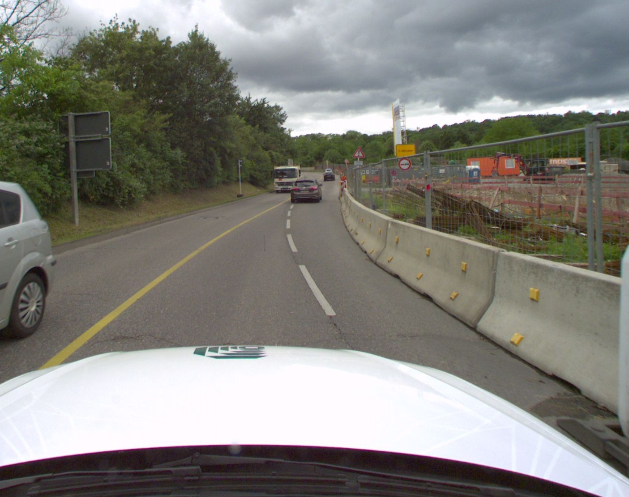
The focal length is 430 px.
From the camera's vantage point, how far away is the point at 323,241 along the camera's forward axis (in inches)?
434

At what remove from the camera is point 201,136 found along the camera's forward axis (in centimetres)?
2527

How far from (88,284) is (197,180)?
23.4 meters

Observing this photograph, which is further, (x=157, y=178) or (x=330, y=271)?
(x=157, y=178)

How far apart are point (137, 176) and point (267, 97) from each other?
139 ft

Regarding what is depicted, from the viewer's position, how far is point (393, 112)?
4718 centimetres

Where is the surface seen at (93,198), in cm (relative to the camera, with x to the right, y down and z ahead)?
(-823, -174, 1490)

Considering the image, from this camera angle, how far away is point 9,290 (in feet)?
11.7

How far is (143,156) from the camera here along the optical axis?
64.0ft

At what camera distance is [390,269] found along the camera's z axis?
7.63 metres

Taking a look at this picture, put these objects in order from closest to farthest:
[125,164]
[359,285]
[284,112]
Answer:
1. [359,285]
2. [125,164]
3. [284,112]

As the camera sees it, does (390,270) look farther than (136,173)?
No

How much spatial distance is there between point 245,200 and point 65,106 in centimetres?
1636

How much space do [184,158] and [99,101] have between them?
882 centimetres

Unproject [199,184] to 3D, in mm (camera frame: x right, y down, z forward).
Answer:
(-8005, -4323, 29087)

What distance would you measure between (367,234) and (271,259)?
258 cm

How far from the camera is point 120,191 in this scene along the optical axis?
1620cm

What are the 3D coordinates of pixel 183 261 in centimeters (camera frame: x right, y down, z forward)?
(-252, 27, 812)

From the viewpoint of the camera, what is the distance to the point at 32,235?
12.9 feet

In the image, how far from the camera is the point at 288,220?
16168 millimetres

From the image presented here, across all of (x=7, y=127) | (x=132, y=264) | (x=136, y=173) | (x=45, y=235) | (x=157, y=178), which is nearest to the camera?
(x=45, y=235)

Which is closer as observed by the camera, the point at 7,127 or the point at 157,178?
the point at 7,127

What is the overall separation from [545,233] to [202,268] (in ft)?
24.4
